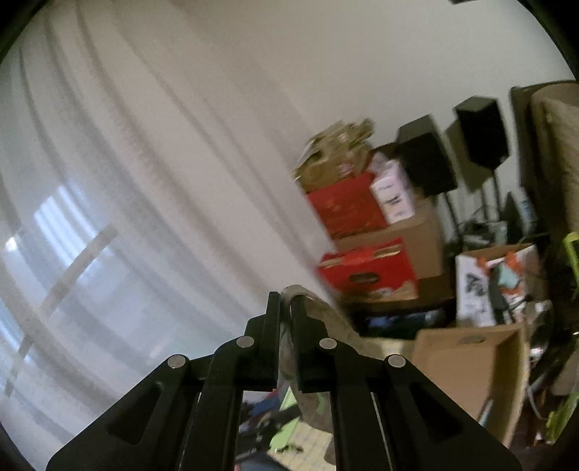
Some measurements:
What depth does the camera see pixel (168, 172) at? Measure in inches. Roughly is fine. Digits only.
19

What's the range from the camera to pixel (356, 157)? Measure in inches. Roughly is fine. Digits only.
25

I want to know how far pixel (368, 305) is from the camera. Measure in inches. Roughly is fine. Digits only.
32

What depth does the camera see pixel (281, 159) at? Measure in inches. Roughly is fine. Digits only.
30

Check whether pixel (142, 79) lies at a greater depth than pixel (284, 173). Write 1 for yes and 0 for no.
0

